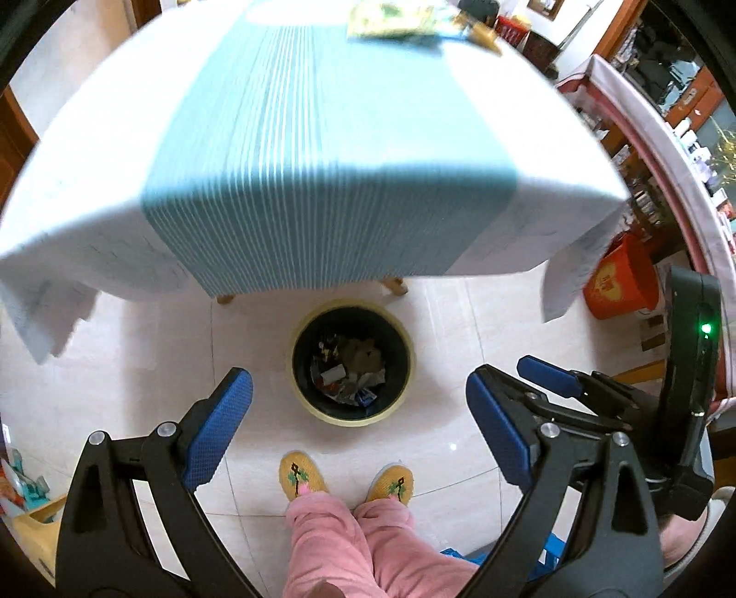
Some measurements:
Estimate the distance from the camera to the surface at (152,137).
13.7cm, roughly.

Verify: the surface at (328,216) has smaller depth from the camera than the surface at (179,345).
Yes

From the camera, how far is the surface at (283,92)?
Somewhere near 16.2cm.

Give me the range from the camera to the surface at (527,412).
It's roughly 8.0cm from the lens.

I want to know how far the surface at (390,497) is from the camera.
The camera is 62.3cm from the surface at (390,497).

how far is the surface at (152,137) from the surface at (390,497) in real life
86.0cm or so.

Taking depth into account, what's the distance between the surface at (527,412) and the surface at (247,209)?
I'd say 16.9cm.

The surface at (247,209) is less than 30cm from camera, true?
Yes

